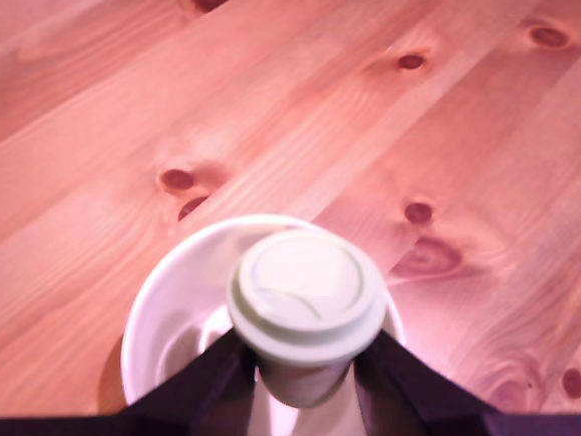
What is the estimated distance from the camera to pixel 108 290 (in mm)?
208

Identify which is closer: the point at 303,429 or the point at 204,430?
the point at 204,430

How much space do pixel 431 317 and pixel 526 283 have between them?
0.057 metres

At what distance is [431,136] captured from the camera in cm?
27.1

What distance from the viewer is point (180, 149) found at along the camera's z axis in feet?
0.796

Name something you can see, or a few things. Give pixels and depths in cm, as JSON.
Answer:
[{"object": "pale grey-green coffee capsule", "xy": [306, 303], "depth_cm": 9.6}]

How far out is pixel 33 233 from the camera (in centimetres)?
21.3

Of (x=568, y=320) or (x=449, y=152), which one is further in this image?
(x=449, y=152)

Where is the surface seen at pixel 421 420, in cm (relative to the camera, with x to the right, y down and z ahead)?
(2.2, 3.4, 7.7)

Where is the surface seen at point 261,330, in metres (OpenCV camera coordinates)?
(-0.006, 0.023, 0.094)

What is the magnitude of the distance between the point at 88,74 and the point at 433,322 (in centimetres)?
22.6

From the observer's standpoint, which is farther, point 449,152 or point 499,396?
point 449,152

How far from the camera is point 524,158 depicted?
27.5cm

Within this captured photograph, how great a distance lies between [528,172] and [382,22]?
0.132m

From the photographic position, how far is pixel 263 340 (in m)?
0.094

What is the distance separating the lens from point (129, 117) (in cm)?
24.6

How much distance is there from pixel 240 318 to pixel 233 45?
0.722ft

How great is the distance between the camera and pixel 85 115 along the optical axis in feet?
0.795
